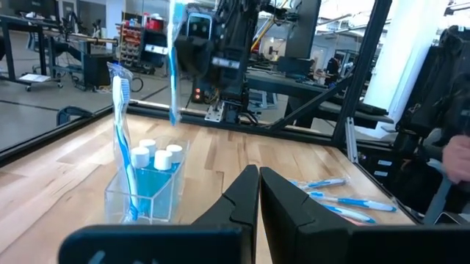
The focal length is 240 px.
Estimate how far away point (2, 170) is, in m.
0.391
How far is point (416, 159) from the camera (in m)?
0.823
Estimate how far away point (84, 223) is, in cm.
32.4
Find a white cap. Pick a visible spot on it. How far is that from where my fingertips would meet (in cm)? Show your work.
Where the fingertips would meet: at (259, 176), depth ≈ 11.0 cm
White cap: at (162, 164), depth ≈ 33.2 cm
Forward = object depth - fingertip depth = 33.2 - 11.0 = 22.2 cm
Right of the fingertips ≈ -11.4 cm
Down from the fingertips ≈ 2.3 cm
Straight-line distance = sqrt(forward^2 + right^2 + down^2) = sqrt(22.2^2 + (-11.4)^2 + 2.3^2) = 25.1 cm
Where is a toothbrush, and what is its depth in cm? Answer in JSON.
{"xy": [364, 204], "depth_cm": 48.0}
